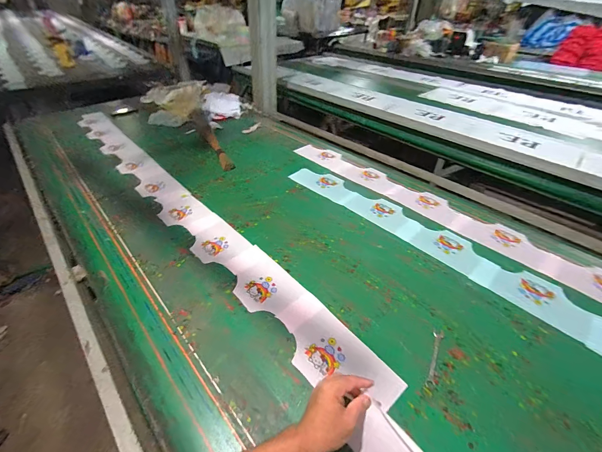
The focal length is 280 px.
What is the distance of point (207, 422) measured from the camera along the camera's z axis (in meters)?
0.552

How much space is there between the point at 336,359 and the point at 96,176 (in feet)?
4.026

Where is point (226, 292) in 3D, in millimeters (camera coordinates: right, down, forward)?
(-202, 182, 770)

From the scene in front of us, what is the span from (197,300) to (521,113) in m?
2.233

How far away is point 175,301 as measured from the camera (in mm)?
748

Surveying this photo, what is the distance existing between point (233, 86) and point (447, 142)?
76.73 inches

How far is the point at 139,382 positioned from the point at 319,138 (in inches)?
51.27

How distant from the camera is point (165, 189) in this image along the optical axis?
1154 millimetres

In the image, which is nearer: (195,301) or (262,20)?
(195,301)

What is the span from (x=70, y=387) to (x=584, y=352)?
213.0 cm

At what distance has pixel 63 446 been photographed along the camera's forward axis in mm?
1332

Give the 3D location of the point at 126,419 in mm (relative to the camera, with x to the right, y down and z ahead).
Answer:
(-341, 378, 551)

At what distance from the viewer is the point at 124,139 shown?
4.788 feet

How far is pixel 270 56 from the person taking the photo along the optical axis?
1694 millimetres

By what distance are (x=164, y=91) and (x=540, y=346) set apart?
2339 mm

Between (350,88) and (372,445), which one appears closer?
(372,445)

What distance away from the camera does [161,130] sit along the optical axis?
1578mm

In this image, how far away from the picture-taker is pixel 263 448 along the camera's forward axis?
1.378ft

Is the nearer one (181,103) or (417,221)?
(417,221)

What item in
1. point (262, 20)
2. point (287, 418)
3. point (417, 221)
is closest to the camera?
point (287, 418)

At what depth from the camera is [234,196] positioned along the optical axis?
1.129 m

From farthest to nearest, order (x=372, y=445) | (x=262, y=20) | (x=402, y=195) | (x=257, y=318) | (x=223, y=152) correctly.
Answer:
(x=262, y=20) → (x=223, y=152) → (x=402, y=195) → (x=257, y=318) → (x=372, y=445)

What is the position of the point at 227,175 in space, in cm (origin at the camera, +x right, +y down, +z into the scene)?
(-32.6, -22.2, 124.6)
